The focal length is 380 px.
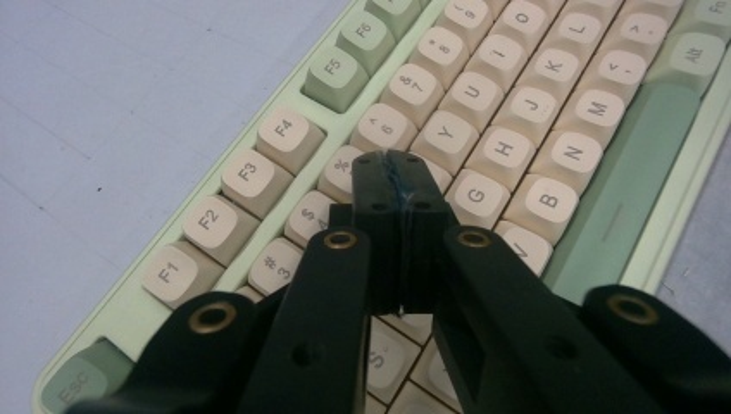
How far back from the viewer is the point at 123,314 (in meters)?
0.12

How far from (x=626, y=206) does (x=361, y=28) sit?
0.345ft

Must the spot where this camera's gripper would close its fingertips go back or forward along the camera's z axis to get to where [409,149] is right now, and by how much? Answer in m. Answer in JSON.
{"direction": "forward", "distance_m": 0.019}

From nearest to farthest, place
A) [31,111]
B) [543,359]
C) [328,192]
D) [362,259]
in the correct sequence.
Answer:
[543,359]
[362,259]
[328,192]
[31,111]

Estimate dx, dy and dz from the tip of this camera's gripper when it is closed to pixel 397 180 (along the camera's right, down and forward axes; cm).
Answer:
(0.3, -0.2, -1.2)

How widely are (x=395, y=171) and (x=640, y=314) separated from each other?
0.06 meters

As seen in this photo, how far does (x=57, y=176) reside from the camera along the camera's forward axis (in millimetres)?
178

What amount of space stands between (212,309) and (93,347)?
0.243ft

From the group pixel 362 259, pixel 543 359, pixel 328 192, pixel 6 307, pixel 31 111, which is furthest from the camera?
pixel 31 111

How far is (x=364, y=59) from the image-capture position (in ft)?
0.44

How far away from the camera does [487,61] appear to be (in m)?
0.13

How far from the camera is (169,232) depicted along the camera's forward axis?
0.12 meters

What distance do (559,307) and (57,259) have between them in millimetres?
194

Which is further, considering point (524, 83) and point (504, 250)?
point (524, 83)

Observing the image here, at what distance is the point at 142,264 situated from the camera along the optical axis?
0.391 feet

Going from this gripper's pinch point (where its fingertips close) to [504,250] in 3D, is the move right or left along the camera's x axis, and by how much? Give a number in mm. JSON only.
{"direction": "right", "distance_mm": 23}

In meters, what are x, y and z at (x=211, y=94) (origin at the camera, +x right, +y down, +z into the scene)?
(-0.077, -0.056, 0.184)

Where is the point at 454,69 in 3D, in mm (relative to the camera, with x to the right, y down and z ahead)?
(31, -49, 132)

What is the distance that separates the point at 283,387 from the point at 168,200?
0.14 metres

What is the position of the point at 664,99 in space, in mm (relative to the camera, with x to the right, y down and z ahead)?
(98, -36, 122)

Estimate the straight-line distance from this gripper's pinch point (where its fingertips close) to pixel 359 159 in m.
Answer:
0.02

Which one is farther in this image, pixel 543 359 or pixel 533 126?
pixel 533 126

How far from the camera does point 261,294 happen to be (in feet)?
0.37

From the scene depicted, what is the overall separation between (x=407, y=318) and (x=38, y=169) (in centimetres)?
19.4

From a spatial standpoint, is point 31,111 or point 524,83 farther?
point 31,111

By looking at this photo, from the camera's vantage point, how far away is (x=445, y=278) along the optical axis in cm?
7.9

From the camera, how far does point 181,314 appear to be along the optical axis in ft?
0.20
